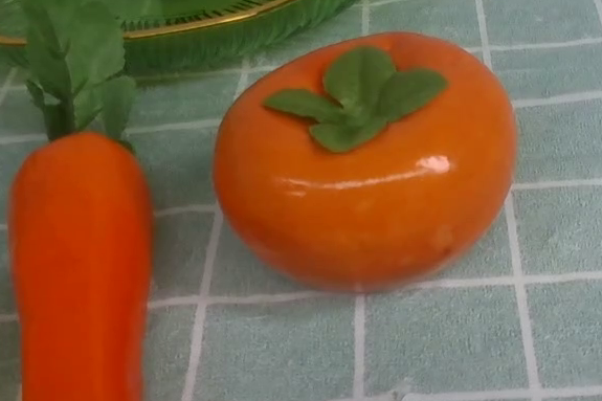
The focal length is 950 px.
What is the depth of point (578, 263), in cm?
28.2
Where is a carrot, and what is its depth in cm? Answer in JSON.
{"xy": [83, 215], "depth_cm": 26.8}
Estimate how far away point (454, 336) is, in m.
0.267
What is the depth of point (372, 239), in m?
0.247
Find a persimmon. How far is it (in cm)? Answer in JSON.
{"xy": [366, 141], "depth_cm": 25.2}
